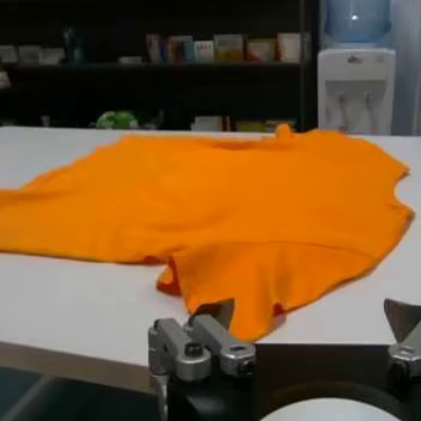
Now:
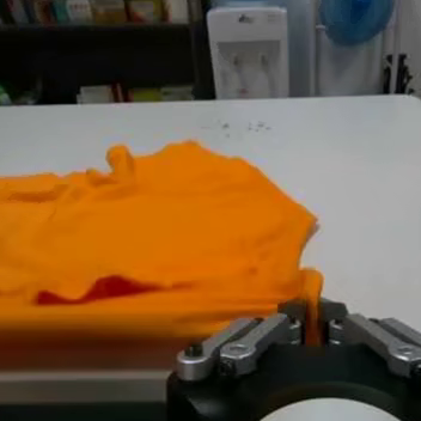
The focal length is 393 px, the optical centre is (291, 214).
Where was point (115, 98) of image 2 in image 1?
[224, 128]
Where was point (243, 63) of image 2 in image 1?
[348, 101]
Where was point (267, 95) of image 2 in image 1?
[368, 132]
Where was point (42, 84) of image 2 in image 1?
[164, 113]
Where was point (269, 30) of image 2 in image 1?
[376, 70]
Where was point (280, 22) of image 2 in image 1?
[388, 63]
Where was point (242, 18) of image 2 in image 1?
[351, 59]
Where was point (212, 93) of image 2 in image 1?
[313, 128]
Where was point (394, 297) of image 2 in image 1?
out of view
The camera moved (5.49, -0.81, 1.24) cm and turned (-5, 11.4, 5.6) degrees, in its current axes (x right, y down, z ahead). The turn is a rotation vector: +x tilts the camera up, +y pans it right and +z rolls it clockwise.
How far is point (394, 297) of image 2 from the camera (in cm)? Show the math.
In image 1: out of view, so can't triangulate
Estimated depth ≈ 28.6 cm
